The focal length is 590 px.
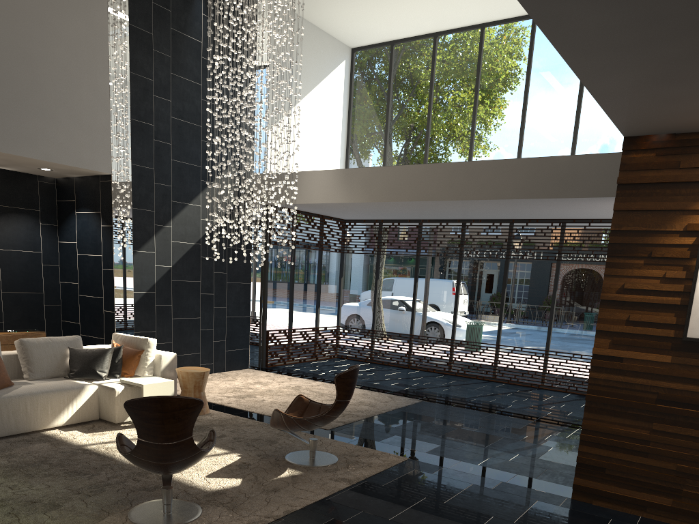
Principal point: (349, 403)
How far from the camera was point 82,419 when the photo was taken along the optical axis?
613 cm

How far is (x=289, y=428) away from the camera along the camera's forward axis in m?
5.28

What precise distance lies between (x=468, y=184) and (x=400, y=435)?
12.4ft

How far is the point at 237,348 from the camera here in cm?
1002

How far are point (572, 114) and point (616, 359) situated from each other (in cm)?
649

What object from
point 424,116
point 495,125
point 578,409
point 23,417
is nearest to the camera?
point 23,417

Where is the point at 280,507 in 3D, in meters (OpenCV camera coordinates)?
(-0.50, 0.77, 4.31)

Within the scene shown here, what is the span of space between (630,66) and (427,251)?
26.5 feet

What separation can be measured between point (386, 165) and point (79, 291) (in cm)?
609

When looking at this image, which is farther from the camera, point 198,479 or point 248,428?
point 248,428

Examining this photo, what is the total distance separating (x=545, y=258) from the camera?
980 centimetres

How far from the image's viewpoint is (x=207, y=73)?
7729 millimetres

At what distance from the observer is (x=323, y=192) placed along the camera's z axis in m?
9.30

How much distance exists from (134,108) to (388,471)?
5995mm

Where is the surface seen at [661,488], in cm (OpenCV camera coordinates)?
(237, 65, 448)

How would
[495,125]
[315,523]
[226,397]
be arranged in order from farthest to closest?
[495,125]
[226,397]
[315,523]

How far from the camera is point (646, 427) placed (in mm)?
4483

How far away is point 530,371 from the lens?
10.1 meters

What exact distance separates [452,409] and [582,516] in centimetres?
362

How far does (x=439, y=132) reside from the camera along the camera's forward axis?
413 inches

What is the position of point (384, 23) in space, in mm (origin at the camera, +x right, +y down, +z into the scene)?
(599, -6475, 10030)

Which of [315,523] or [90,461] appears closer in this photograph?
[315,523]

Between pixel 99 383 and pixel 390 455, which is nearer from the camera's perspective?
pixel 390 455
